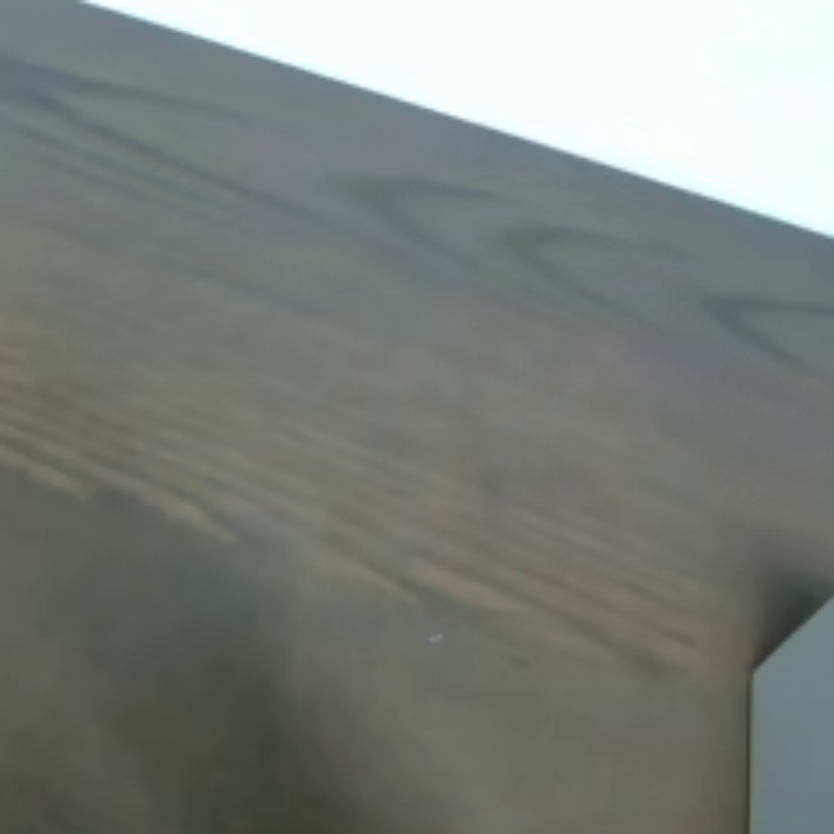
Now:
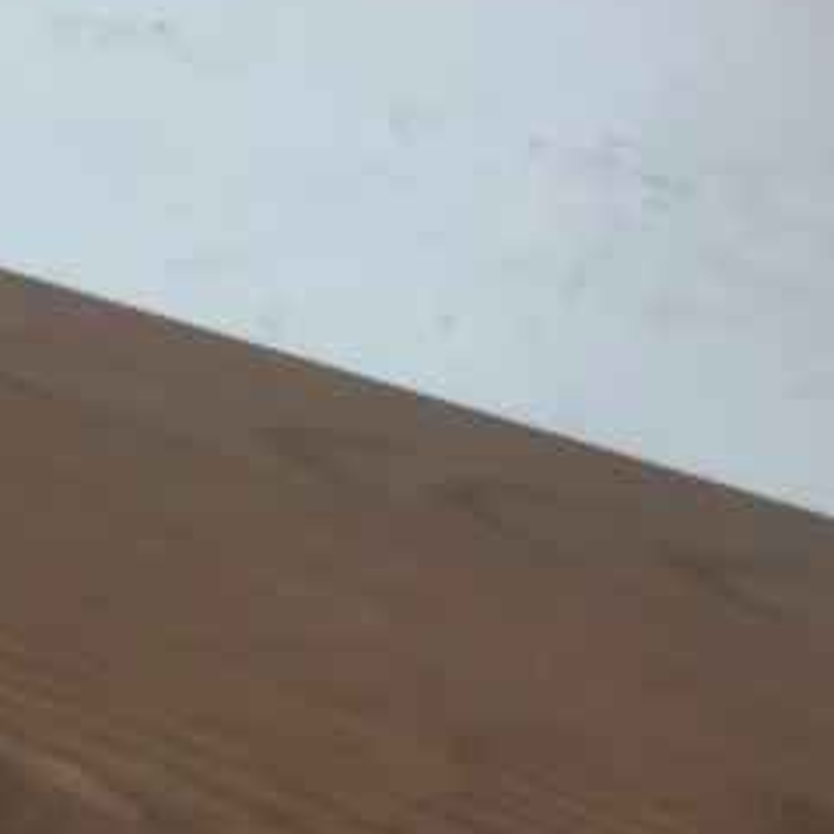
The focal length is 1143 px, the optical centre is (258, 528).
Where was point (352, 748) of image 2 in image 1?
[399, 486]
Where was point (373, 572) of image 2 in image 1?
[432, 327]
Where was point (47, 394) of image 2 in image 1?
[159, 156]
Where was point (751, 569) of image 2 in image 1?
[777, 312]
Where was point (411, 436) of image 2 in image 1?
[483, 181]
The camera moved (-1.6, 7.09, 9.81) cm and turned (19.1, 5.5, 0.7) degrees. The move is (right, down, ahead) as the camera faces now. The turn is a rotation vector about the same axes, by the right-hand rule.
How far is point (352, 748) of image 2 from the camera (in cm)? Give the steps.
Match in image 1: (399, 486)
Lens distortion: small
Corrected for the turn = (399, 486) rotated by (-19.1, -5.5, -0.7) degrees = (293, 875)
Parallax in y = 875 - 748 = 127 px
Pixels from centre = 875 - 528 = 347 px
Depth = (focal length * move down - pixels from centre * move ahead) / parallax = (1143 * 7.09 - 347 * 9.81) / 127 = (8103.87 - 3404.07) / 127 = 4699.8 / 127 = 37.0 cm
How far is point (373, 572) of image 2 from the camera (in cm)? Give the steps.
Match in image 1: (432, 327)
Lens distortion: small
Corrected for the turn = (432, 327) rotated by (-19.1, -5.5, -0.7) degrees = (320, 711)
Parallax in y = 711 - 572 = 139 px
Pixels from centre = 711 - 528 = 183 px
Depth = (focal length * move down - pixels from centre * move ahead) / parallax = (1143 * 7.09 - 183 * 9.81) / 139 = (8103.87 - 1795.23) / 139 = 6308.64 / 139 = 45.4 cm
